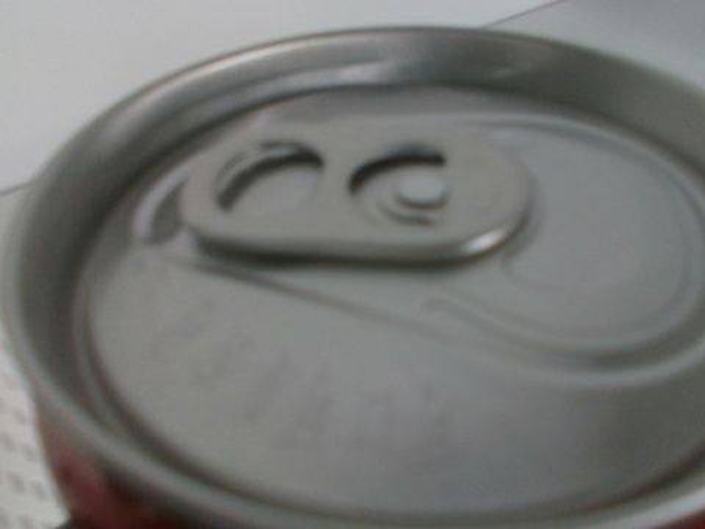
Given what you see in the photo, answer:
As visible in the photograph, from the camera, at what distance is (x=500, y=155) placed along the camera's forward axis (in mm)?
153

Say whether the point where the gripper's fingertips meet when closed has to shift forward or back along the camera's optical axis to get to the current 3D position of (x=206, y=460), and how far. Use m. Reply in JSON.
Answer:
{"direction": "back", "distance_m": 0.025}

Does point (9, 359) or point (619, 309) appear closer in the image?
point (619, 309)

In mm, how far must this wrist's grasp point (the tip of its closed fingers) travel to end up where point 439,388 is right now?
10

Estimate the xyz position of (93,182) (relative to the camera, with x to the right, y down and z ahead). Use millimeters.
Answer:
(-57, -18, 151)

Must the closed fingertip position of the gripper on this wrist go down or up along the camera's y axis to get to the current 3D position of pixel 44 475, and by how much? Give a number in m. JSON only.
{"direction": "down", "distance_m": 0.049}

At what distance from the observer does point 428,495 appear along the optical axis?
10.9cm

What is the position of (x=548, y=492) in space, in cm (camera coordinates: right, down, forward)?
(3.2, 3.8, 10.9)

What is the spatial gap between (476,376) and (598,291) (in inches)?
1.35

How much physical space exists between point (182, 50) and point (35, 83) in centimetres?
7.8

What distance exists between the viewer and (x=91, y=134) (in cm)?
15.6

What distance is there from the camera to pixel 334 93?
16.9 centimetres

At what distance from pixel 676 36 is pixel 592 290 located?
40.7cm

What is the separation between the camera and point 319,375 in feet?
0.404

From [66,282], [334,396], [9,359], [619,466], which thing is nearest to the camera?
[619,466]

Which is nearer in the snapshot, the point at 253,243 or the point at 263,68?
the point at 253,243

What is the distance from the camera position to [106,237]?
0.485 feet

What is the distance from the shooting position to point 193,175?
14.9 cm

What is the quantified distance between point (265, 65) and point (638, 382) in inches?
4.43

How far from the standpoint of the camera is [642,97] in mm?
174

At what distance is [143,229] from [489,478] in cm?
8.8

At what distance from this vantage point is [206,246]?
5.55 inches

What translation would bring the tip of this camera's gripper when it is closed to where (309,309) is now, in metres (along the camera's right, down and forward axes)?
(-0.019, -0.022, 0.013)

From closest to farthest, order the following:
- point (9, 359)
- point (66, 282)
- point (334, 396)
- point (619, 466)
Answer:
point (619, 466), point (334, 396), point (66, 282), point (9, 359)

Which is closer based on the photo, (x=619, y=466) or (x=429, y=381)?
(x=619, y=466)

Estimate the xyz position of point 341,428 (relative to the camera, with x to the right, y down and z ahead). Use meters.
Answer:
(-0.002, 0.029, 0.116)

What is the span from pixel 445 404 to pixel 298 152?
72mm
